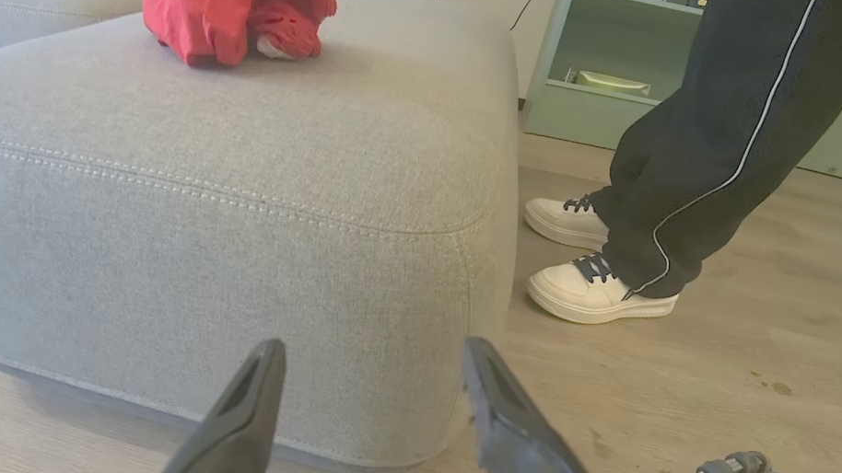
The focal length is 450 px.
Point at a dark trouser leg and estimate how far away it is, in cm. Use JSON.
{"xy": [792, 31], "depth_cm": 45.6}
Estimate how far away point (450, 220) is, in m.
0.305
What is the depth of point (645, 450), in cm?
59.3
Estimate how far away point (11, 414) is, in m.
0.513
